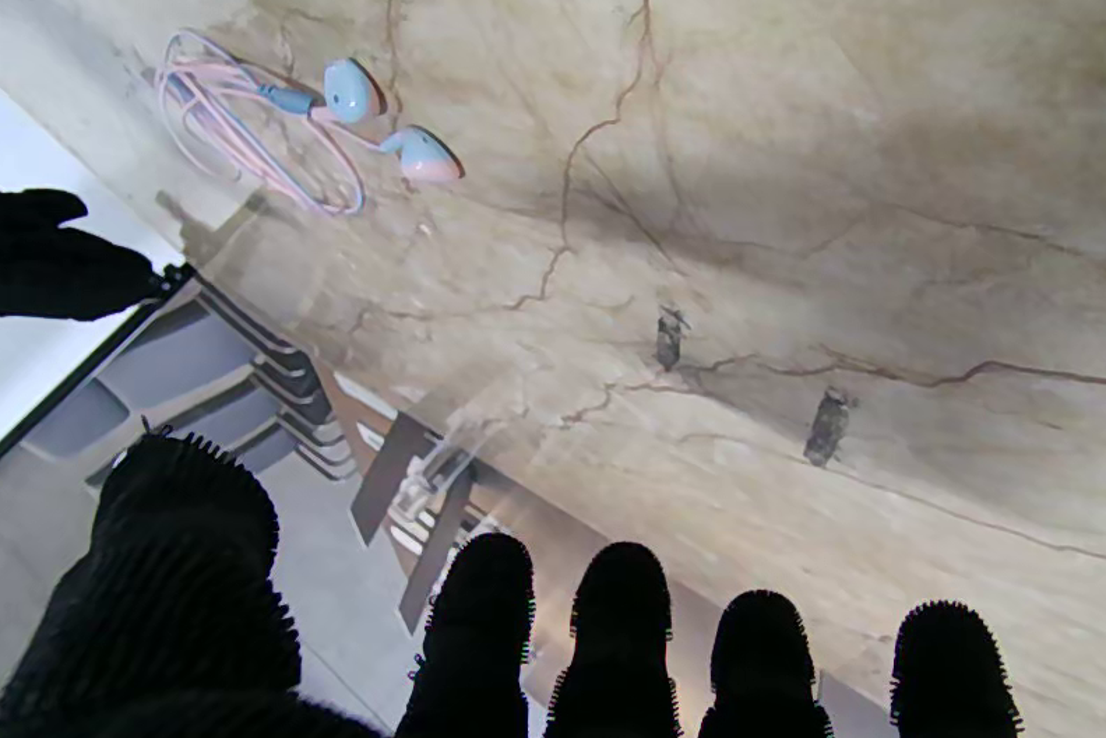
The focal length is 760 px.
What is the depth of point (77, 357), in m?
1.497
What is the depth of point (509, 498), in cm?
69.3
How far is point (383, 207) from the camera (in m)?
0.300
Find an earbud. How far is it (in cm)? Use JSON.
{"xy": [430, 164], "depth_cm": 23.6}
